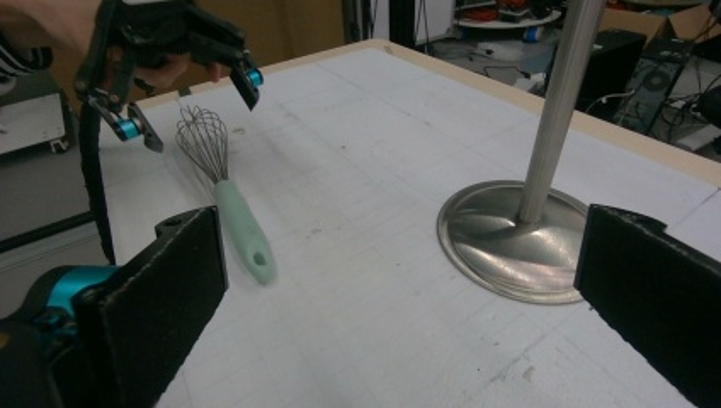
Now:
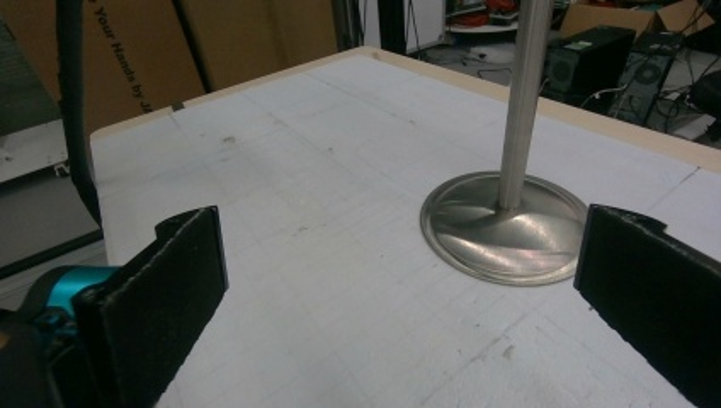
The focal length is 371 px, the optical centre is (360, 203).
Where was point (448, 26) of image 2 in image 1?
[456, 19]
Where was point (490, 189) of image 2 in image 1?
[510, 200]
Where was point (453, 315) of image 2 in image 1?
[471, 331]
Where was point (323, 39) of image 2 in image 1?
[331, 27]
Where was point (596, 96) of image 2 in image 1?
[602, 100]
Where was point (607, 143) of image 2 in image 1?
[627, 157]
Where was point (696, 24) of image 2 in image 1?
[708, 33]
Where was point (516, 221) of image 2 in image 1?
[536, 236]
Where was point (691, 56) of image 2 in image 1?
[699, 65]
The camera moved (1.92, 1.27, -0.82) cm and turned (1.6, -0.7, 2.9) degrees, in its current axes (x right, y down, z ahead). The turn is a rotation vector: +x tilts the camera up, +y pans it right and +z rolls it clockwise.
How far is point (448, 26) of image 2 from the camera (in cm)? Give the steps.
Same point in image 1: (456, 19)
Lens distortion: small
Without the rotation = (456, 19) rotated by (-1.6, 0.7, -2.9) degrees = (450, 27)
Shift in x = 450 − 448 = 2 px, too small to triangulate
Depth ≈ 285.6 cm
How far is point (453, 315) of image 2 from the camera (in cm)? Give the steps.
Same point in image 1: (471, 331)
Lens distortion: small
Without the rotation = (471, 331) rotated by (-1.6, 0.7, -2.9) degrees = (484, 337)
Shift in x = 484 − 453 = 31 px
Pixels from centre = 484 − 360 = 124 px
Depth = (focal length × move right − pixels from centre × move ahead) ÷ shift = (371 × 1.92 − 124 × (-0.82)) ÷ 31 = (712.32 − (-101.68)) ÷ 31 = 814 ÷ 31 = 26.3 cm
